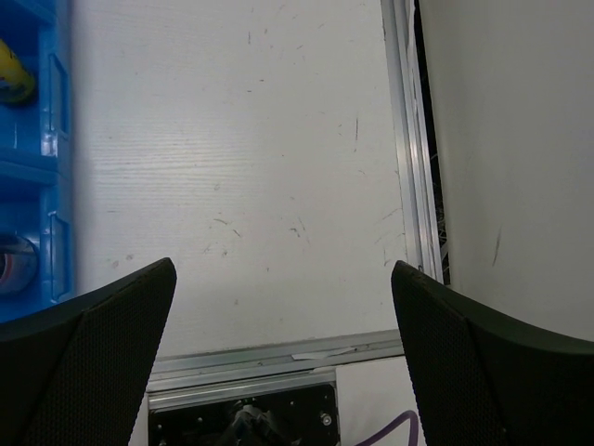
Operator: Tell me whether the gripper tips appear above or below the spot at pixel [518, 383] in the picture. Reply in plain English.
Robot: The gripper tips appear above the spot at pixel [518, 383] in the picture.
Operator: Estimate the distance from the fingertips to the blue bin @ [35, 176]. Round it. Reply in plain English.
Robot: The straight-line distance between the gripper tips and the blue bin is 27 centimeters.
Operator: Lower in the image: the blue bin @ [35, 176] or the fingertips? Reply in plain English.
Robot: In the image, the fingertips appear lower than the blue bin @ [35, 176].
